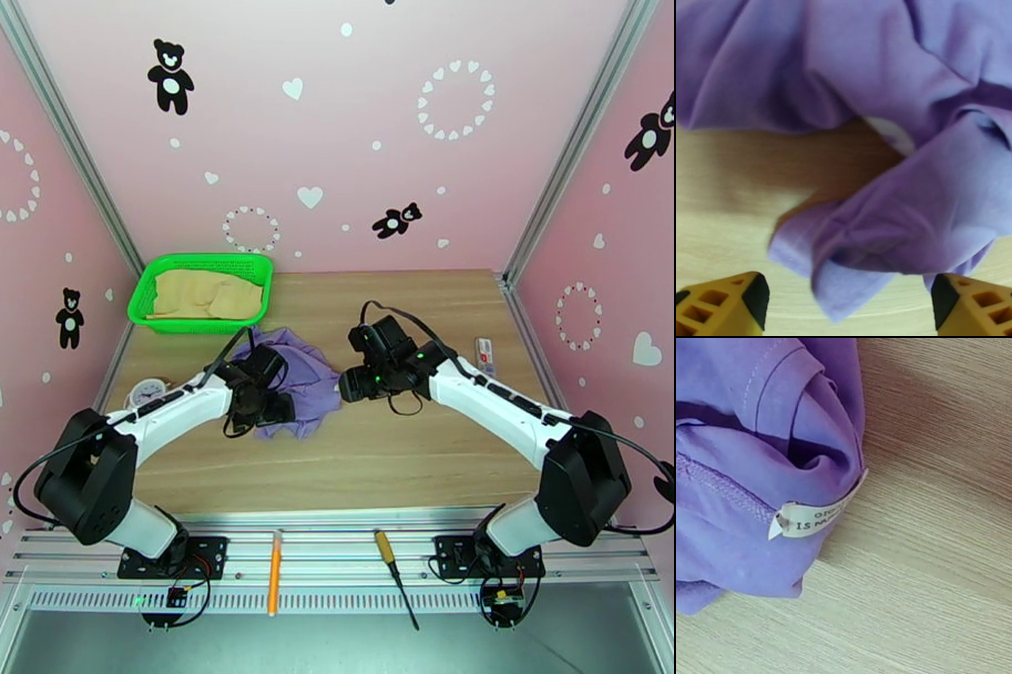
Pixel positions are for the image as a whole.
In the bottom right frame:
- camera to the bare wooden worktop at x=1003, y=505 distance pls
- approximately 20.0 cm
- camera to the spot at x=937, y=561 distance pls
- approximately 20.7 cm
- camera to the spot at x=934, y=534 distance pls
- approximately 20.7 cm
- camera to the spot at x=875, y=529 distance pls
- approximately 21.4 cm
- camera to the spot at x=899, y=502 distance pls
- approximately 21.1 cm
